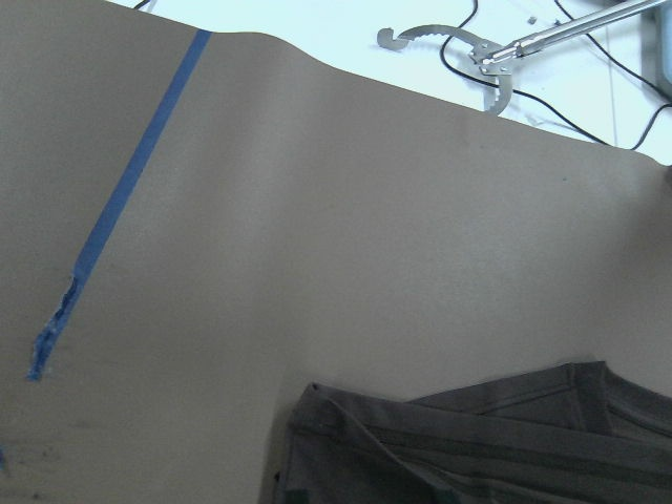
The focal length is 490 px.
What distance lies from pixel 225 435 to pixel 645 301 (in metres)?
0.275

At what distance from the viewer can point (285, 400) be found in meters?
0.252

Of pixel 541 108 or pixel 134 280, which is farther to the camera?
pixel 541 108

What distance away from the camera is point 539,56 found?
1.865 feet

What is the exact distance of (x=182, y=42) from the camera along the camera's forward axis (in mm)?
345

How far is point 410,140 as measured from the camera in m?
0.343

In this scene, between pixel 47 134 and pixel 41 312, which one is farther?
pixel 47 134

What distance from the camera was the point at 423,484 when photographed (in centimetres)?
23.4

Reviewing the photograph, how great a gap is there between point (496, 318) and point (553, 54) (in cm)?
42.5

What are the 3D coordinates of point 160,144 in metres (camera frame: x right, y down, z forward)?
(-0.110, -0.069, 0.305)

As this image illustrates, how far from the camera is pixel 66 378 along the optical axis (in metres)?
0.238

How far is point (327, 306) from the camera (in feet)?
0.913

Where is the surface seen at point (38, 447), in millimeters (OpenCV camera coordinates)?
(-137, 89, 223)

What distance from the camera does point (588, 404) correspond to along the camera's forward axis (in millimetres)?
280

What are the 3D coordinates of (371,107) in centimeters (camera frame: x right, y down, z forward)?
(2.5, -10.5, 35.0)

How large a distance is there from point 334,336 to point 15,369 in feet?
0.521

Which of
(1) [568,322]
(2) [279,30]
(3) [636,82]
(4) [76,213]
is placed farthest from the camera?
(3) [636,82]

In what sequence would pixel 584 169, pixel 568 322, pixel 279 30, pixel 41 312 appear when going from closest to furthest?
pixel 41 312
pixel 568 322
pixel 584 169
pixel 279 30

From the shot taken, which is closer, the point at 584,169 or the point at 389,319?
the point at 389,319

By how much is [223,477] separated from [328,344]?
0.273ft

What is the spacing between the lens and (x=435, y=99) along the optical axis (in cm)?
36.5

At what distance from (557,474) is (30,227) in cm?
31.4

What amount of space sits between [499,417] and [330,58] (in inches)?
15.43
